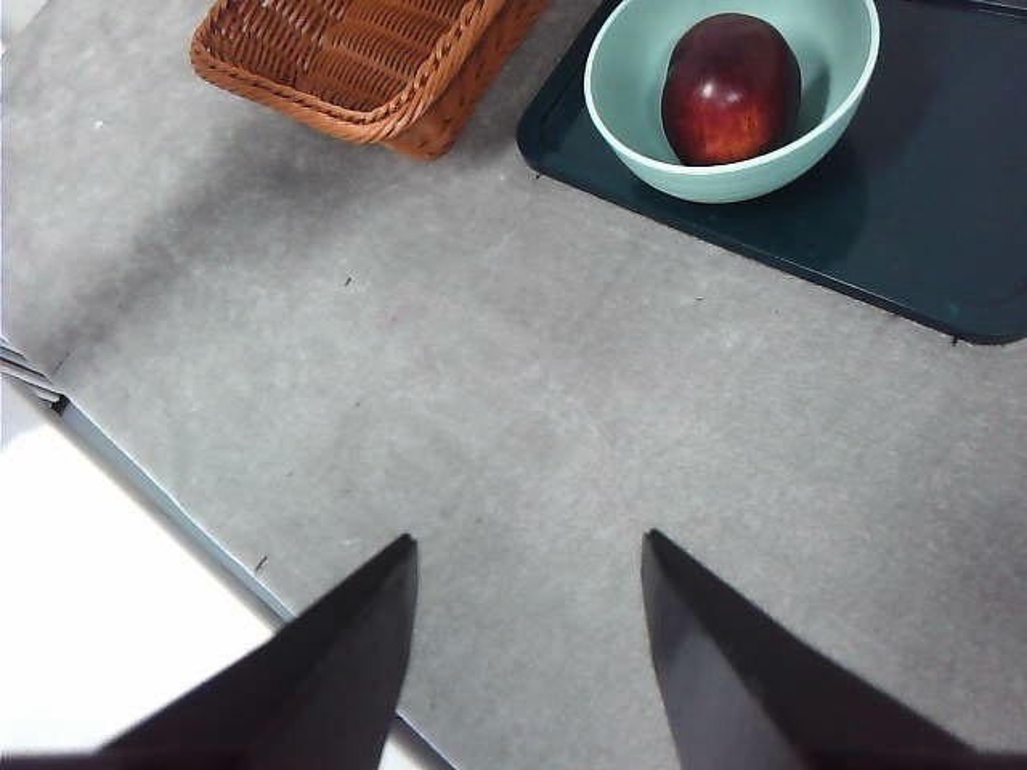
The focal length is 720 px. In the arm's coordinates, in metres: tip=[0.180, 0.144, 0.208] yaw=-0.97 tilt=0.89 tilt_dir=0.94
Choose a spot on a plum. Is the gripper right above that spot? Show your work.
Plum: at (730, 87)
Going straight down, the gripper lands at: (707, 658)
Error right in the image ≈ 0.042 m
Error up in the image ≈ 0.211 m
Image right, in the arm's axes = (cos(yaw), sin(yaw)) = (cos(-0.97), sin(-0.97)) = (0.565, -0.825)
Image up, in the arm's axes = (-sin(yaw), cos(yaw)) = (0.825, 0.565)
Move = error right × image right + error up × image up = 0.042 × (0.565, -0.825) + 0.211 × (0.825, 0.565) = (0.198, 0.085) m
New position = tip + move = (0.180, 0.144) + (0.198, 0.085) = (0.378, 0.229) m
Distance to move = √(0.198² + 0.085²) = 0.215 m
Lined up (within 0.02 m)? 0.215 ≥ 0.02, so no
